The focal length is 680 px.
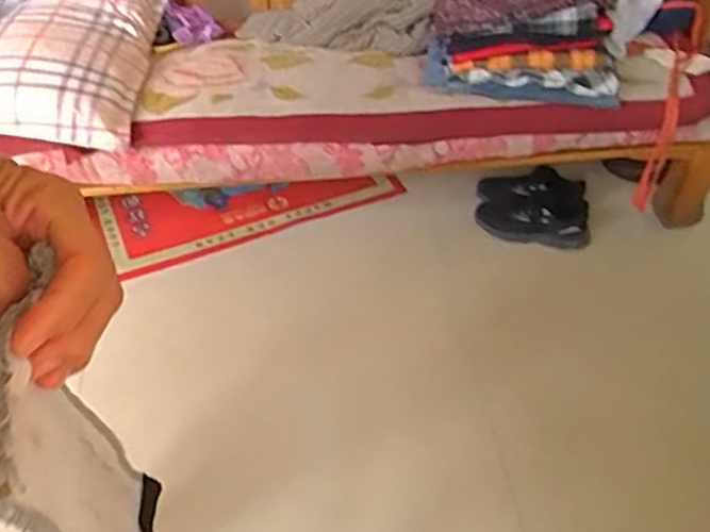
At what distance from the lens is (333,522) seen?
47.24 inches

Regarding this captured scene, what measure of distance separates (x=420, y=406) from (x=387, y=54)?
2.598 feet

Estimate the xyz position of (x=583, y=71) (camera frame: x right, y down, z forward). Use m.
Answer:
(0.463, -0.393, 1.378)

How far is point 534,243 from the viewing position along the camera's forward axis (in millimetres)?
1733

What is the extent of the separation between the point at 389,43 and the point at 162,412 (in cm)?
94.1

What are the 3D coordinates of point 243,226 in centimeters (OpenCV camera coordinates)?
(-29.2, -10.4, 177.9)

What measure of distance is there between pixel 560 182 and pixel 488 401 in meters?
0.61

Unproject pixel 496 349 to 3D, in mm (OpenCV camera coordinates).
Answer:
(334, 197, 1607)

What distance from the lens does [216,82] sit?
4.686 ft

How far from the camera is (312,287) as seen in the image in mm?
1679

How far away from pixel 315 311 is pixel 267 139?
1.511ft

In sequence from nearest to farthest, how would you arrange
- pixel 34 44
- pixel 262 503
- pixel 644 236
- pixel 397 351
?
pixel 262 503 → pixel 34 44 → pixel 397 351 → pixel 644 236

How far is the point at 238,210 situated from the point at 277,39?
1.501 ft

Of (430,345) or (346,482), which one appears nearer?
(346,482)

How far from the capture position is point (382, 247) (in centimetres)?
178.5

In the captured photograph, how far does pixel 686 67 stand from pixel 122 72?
46.49 inches

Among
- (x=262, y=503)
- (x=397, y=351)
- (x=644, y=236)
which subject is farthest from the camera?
(x=644, y=236)

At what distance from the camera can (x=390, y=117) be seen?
1.41 m

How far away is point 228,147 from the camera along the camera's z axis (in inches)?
53.07

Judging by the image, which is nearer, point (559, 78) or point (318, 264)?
point (559, 78)

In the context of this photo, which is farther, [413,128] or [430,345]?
[430,345]

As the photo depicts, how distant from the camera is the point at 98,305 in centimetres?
28.3

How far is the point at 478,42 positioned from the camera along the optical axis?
1355mm
